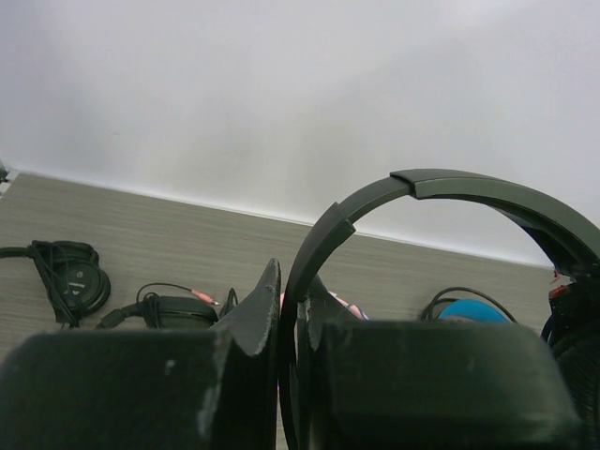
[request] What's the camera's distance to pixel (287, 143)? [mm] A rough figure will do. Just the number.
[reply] 579
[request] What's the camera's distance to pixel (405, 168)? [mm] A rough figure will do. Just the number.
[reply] 613
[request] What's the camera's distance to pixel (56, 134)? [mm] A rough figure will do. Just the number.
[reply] 567
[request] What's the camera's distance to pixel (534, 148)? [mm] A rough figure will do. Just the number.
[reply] 581
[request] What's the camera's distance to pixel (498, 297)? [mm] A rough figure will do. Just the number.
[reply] 717
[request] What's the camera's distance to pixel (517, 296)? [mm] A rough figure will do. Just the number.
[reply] 733
